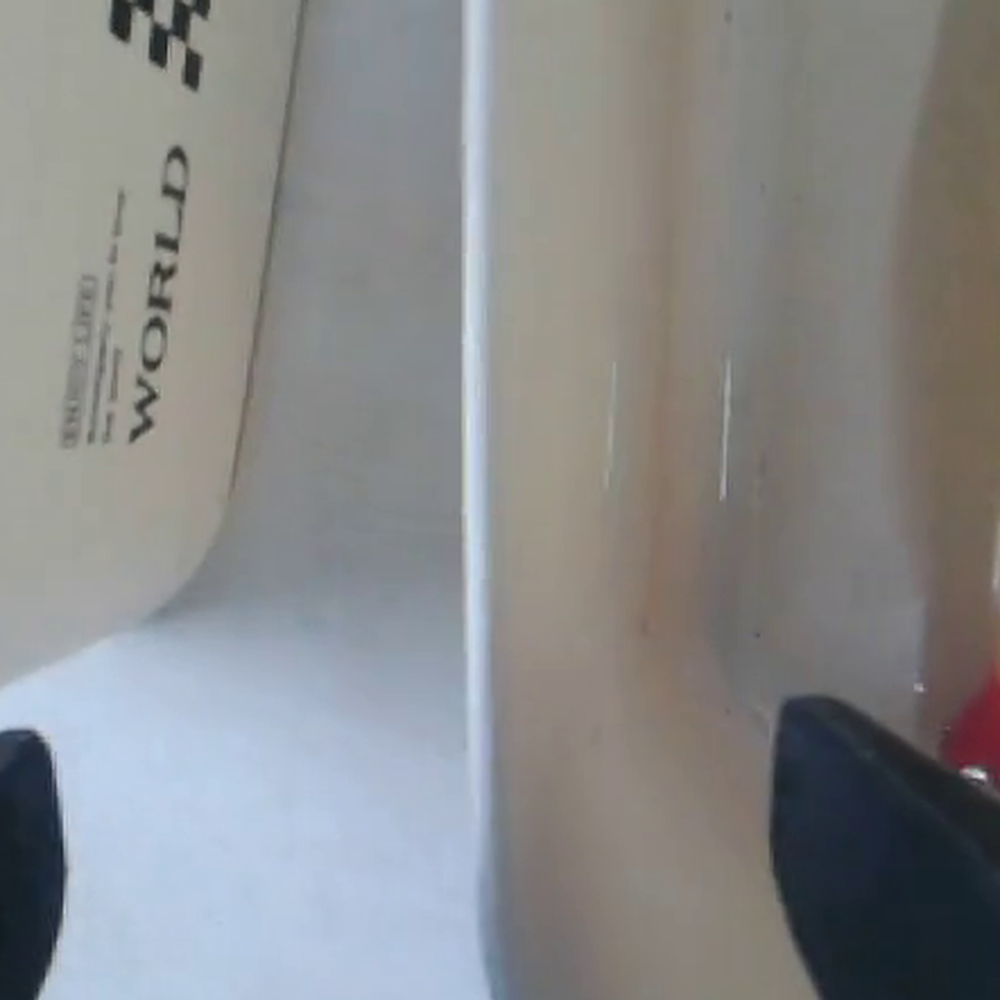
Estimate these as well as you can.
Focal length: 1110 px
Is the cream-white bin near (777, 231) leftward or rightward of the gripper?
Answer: right
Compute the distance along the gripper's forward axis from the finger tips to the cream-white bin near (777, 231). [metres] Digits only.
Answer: 0.143
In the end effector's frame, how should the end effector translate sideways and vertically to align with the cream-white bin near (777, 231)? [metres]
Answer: right 0.080, then up 0.043
